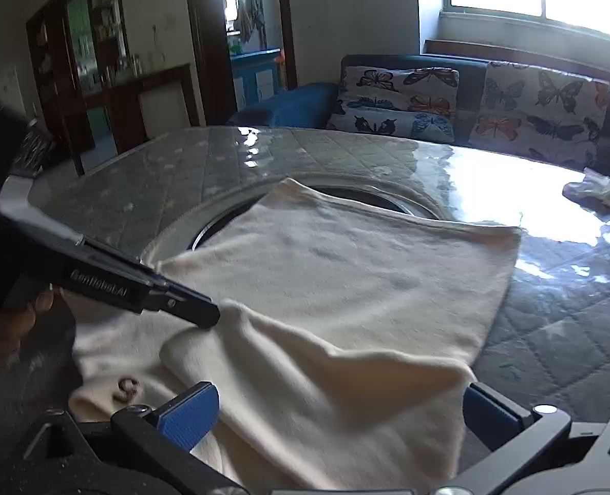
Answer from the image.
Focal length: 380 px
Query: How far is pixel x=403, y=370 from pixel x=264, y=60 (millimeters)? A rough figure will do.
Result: My estimate is 3781 millimetres.
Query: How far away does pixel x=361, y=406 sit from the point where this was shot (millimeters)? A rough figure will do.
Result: I'd estimate 189 millimetres.
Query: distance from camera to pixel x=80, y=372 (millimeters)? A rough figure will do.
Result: Maybe 243 millimetres.
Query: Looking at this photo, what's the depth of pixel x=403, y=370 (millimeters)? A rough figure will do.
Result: I'd estimate 195 millimetres.
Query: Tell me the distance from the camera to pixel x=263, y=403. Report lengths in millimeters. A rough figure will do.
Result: 202 millimetres or so.
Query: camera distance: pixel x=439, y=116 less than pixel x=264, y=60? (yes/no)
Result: yes
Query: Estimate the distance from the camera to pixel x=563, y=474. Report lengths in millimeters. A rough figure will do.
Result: 48 millimetres.
